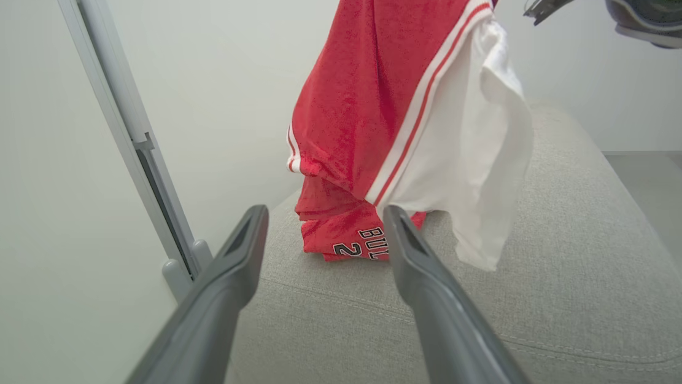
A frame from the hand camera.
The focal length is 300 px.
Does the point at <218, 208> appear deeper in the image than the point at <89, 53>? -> Yes
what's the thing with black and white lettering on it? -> a red sports jersey
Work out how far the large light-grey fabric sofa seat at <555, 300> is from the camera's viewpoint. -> I'd say 0.257 metres.
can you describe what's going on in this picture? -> a red and white striped garment is hanging over a grey padded seat, with more red clothing with lettering on it lying underneath. two grey gripper fingers reach in from the bottom, and part of another device pokes in at the top right. the walls around are pale and plain.
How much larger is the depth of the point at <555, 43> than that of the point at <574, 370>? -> It's 0.750 metres farther away.
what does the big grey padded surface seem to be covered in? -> it looks like it's covered in a woven fabric.
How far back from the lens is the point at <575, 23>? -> About 0.929 metres.
